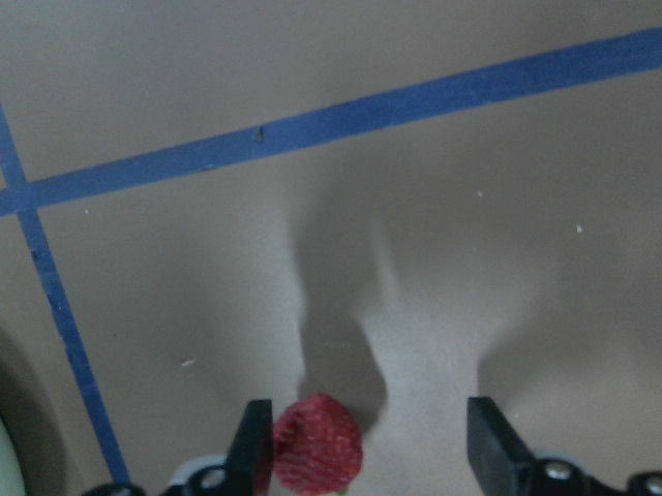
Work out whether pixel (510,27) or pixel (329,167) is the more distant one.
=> It would be pixel (329,167).
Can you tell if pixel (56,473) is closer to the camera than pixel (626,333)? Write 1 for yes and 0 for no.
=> 0
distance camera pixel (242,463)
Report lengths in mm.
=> I'd estimate 115 millimeters.
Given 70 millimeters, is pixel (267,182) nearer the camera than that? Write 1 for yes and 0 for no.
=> 0
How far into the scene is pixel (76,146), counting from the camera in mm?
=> The depth is 168 millimeters.
